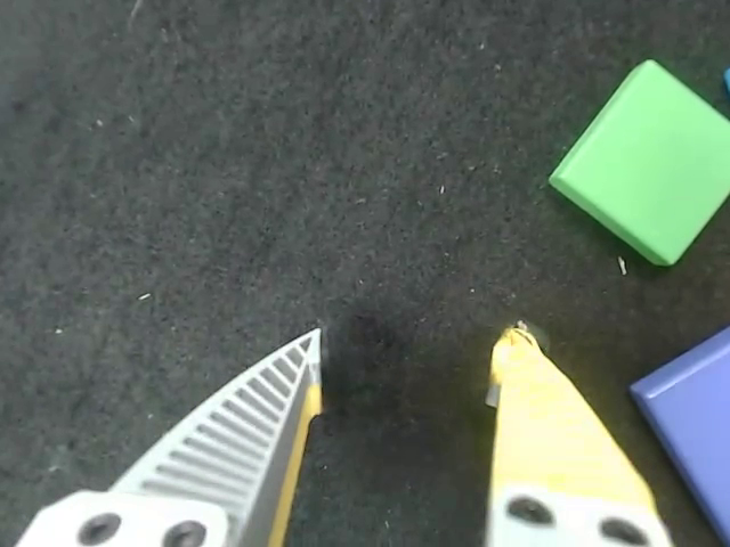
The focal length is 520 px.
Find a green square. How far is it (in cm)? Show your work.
Pixel: (650, 160)
Endpoints: (606, 227), (704, 101)
Span in the image = sqrt((704 - 606)^2 + (227 - 101)^2) = 160 px
Physical span: about 3.5 cm
Depth = focal length * physical span / span in the image = 520 * 3.5 / 160 = 11.4 cm
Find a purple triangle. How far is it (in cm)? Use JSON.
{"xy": [696, 411], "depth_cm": 12.6}
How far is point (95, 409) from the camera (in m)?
0.134
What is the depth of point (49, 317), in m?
0.133
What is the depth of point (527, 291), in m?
0.130
